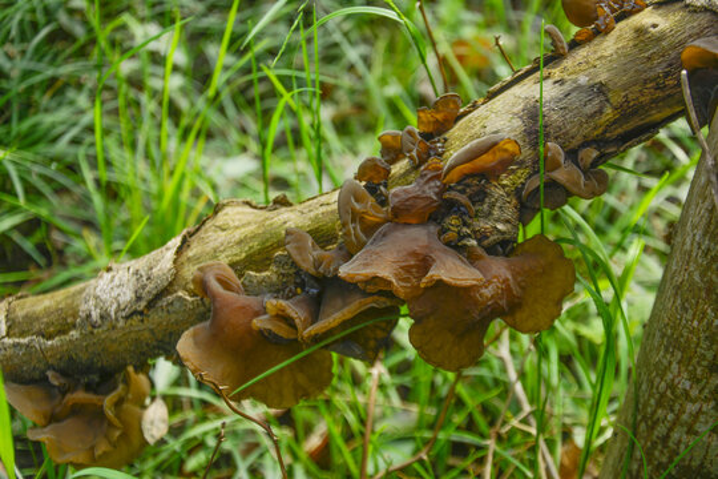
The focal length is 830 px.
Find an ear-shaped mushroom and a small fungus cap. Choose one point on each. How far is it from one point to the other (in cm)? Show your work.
Ear-shaped mushroom: at (491, 301), depth ≈ 33.0 cm
Small fungus cap: at (246, 347), depth ≈ 36.4 cm
Gap across the image ≈ 10.5 cm
Depth gap = 36.4 - 33.0 = 3.4 cm
Distance = √(gap across the image² + depth gap²) = √(10.5² + 3.4²) = 11.0 cm
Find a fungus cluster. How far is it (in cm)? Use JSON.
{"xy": [384, 273], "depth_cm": 31.7}
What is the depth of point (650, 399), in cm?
34.6
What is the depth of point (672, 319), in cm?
33.0
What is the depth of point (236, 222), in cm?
40.9
